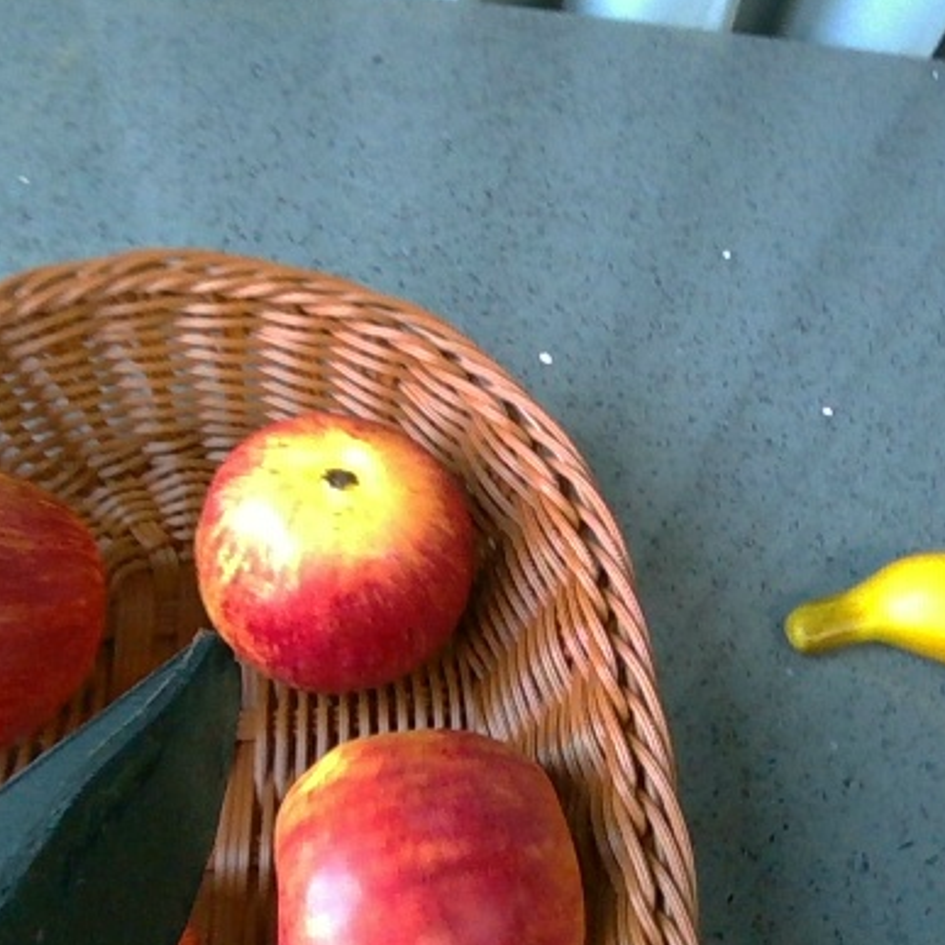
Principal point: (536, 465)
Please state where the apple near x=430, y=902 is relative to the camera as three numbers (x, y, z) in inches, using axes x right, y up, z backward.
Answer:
(-0.8, -3.2, -7.1)
